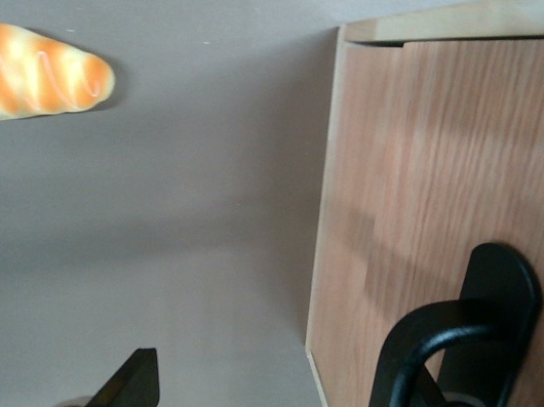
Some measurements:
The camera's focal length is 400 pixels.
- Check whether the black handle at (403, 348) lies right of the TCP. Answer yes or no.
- Yes
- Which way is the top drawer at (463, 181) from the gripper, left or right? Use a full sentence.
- From the hand's current position, the top drawer at (463, 181) is to the right.
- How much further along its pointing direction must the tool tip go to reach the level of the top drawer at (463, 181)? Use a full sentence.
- Along where the gripper points, the separation between its tips and the top drawer at (463, 181) is 10 millimetres.
